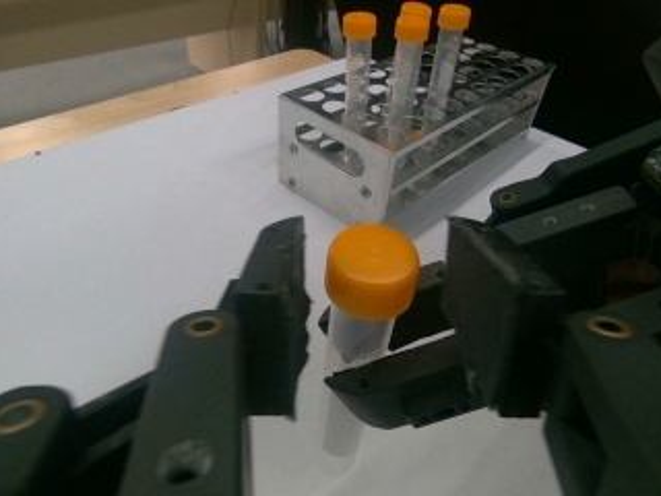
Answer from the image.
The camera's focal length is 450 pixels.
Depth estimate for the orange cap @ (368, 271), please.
Around 9.0 centimeters.
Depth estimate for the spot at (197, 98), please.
Around 49.7 centimeters.
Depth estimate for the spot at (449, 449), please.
Around 20.8 centimeters.
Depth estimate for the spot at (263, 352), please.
Around 7.9 centimeters.
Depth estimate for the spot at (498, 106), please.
Around 36.1 centimeters.
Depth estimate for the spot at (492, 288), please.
Around 7.8 centimeters.
